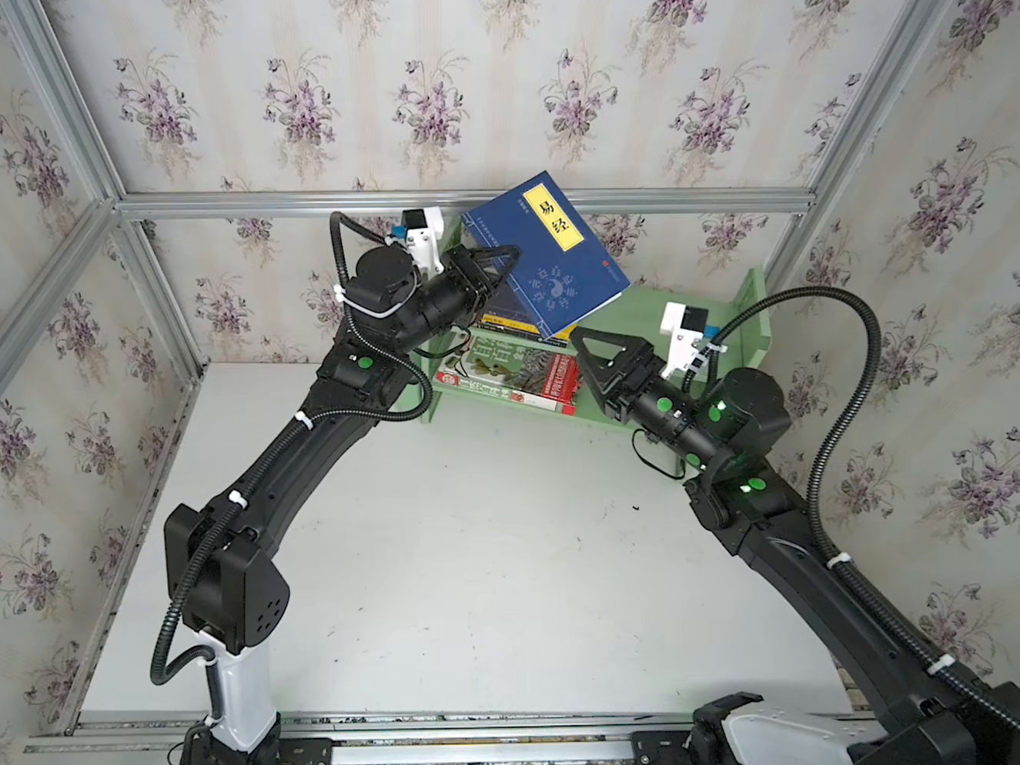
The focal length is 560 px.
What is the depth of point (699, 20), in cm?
82.2
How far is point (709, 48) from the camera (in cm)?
84.9
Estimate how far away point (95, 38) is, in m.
0.846
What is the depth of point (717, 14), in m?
0.810
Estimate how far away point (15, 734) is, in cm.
74.1
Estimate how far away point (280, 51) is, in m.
0.859
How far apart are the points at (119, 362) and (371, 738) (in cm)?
76.6
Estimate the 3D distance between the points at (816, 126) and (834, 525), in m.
0.668
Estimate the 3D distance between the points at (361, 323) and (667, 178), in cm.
70.6
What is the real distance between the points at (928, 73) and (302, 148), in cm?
94.3
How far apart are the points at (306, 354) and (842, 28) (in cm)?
107.2
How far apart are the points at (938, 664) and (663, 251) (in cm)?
85.6
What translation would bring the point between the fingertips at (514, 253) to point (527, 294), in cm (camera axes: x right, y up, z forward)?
1.4, -5.3, -1.3
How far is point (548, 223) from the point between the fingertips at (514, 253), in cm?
6.1
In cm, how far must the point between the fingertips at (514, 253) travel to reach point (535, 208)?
7.1
